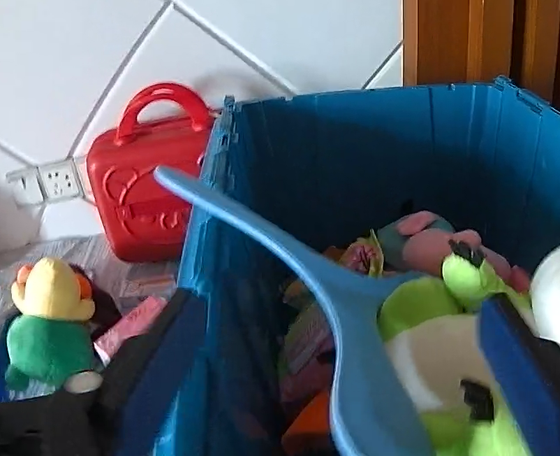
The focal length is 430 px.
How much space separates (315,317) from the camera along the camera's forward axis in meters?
0.37

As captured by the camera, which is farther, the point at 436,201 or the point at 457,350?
the point at 436,201

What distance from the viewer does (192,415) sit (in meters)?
0.17

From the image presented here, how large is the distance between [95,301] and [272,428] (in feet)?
1.33

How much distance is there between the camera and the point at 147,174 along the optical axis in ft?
2.18

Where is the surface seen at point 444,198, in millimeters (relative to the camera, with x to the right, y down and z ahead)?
(252, -43, 626)

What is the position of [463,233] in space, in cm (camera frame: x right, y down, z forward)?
(19.6, 0.9, 43.4)

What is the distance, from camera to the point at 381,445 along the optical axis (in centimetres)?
14.4

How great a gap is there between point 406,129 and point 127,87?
51.0 centimetres

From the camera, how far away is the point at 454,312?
0.775ft

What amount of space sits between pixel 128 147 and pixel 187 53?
0.724 ft

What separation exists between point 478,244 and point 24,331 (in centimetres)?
56.7

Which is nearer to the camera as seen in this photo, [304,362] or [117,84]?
[304,362]

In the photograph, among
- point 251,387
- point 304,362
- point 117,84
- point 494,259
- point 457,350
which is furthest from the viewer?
point 117,84

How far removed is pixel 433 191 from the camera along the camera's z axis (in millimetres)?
622

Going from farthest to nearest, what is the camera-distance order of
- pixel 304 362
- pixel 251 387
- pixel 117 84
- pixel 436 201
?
pixel 117 84
pixel 436 201
pixel 304 362
pixel 251 387

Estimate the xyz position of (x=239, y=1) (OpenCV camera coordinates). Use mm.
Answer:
(-83, -405, 703)

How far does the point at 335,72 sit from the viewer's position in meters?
0.81

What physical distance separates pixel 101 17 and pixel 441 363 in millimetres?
754

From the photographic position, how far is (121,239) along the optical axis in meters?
0.72

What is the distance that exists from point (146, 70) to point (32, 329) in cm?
49.3

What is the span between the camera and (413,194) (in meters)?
0.62

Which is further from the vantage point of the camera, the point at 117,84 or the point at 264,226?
the point at 117,84
